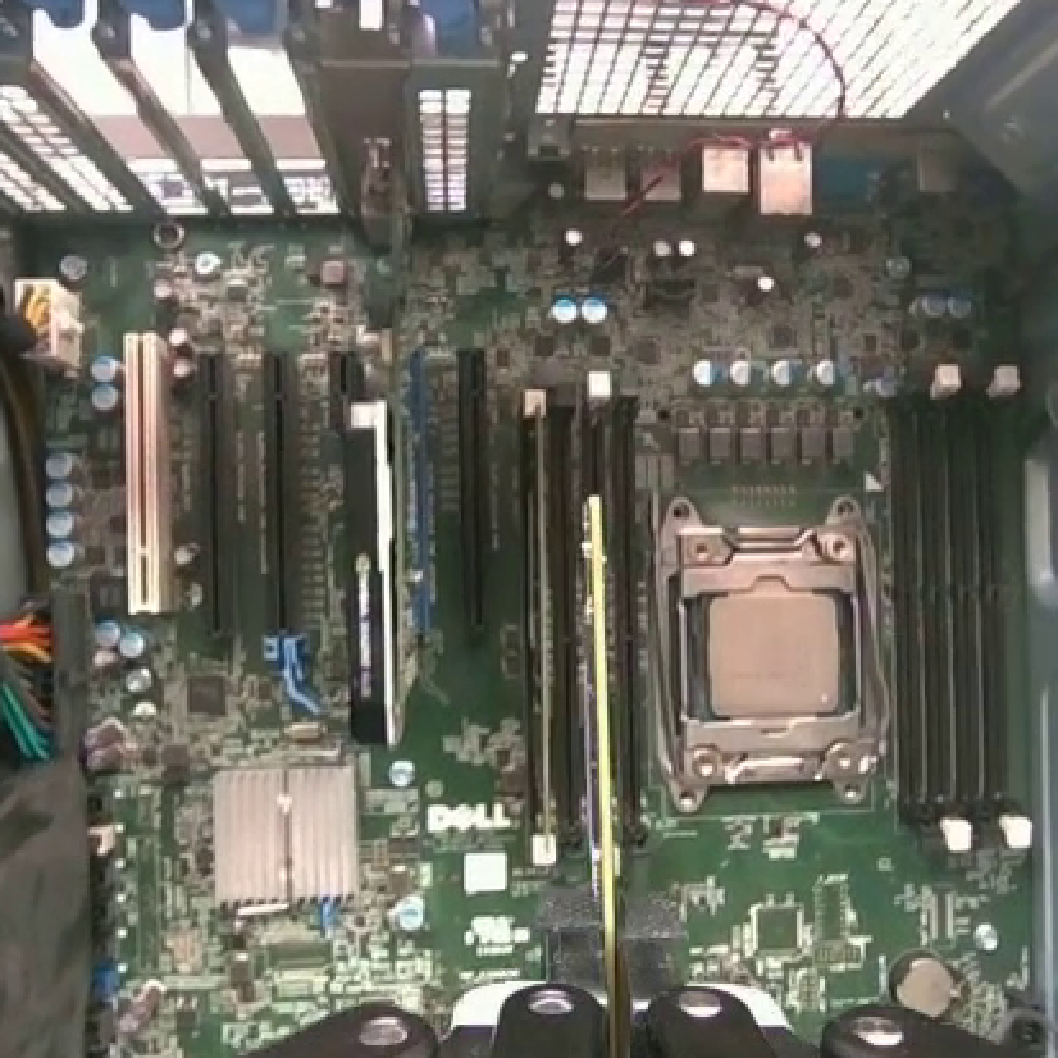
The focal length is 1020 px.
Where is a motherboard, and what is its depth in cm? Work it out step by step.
Location: (536, 544)
Opposite edges: (89, 667), (1016, 623)
Span in pixels = √((1016 - 89)² + (667 - 623)²) = 928 px
Real span ≈ 30.2 cm
Distance = focal length × real span / span in pixels = 1020 × 30.2 / 928 = 33.2 cm
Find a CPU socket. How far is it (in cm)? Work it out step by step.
Location: (769, 646)
Opposite edges: (763, 530), (775, 783)
Span in pixels = √((775 - 763)² + (783 - 530)²) = 253 px
Real span ≈ 8.3 cm
Distance = focal length × real span / span in pixels = 1020 × 8.3 / 253 = 33.5 cm
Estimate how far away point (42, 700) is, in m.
0.298
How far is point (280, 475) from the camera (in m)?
0.320
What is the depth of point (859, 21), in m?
0.246
